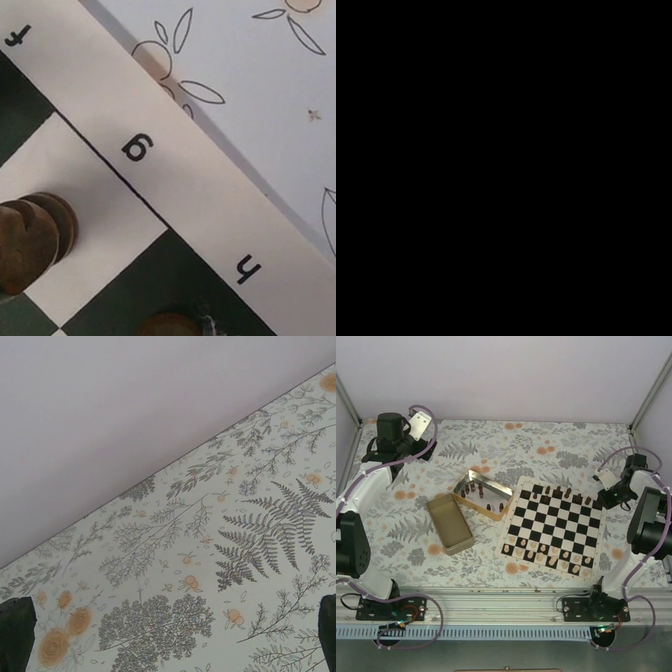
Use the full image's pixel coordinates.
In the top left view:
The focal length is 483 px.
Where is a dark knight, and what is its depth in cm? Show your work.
Position in the image: (11, 248)
Endpoints: (1, 204), (25, 287)
Size in pixels = √((25 − 1)² + (287 − 204)²) = 86 px
True size ≈ 1.5 cm
Depth = focal length × true size / size in pixels = 483 × 1.5 / 86 = 8.4 cm
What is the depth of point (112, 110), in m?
0.110
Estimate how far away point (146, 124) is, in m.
0.110
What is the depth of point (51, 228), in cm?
9.6
